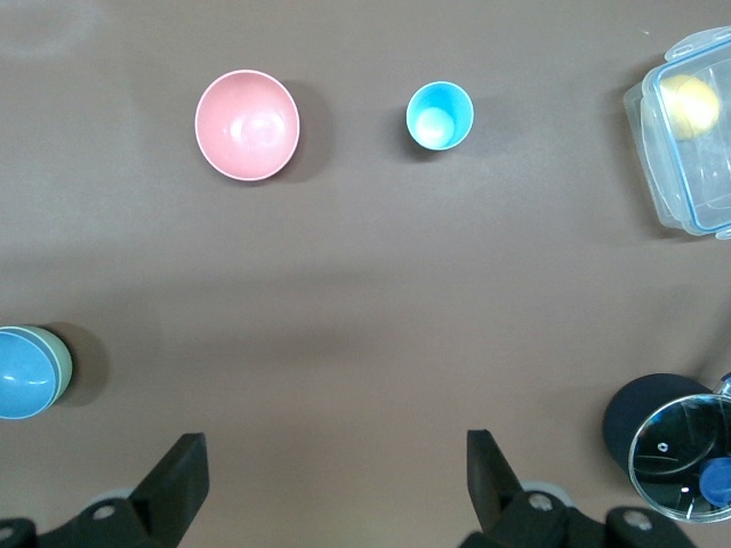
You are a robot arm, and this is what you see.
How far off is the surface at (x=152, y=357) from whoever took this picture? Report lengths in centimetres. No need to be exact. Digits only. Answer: 67
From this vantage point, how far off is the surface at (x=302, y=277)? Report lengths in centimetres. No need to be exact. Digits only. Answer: 63
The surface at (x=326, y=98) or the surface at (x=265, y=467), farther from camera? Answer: surface at (x=265, y=467)
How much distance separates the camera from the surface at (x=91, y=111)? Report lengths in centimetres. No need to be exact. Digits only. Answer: 62
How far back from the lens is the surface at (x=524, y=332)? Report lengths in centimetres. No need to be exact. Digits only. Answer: 62
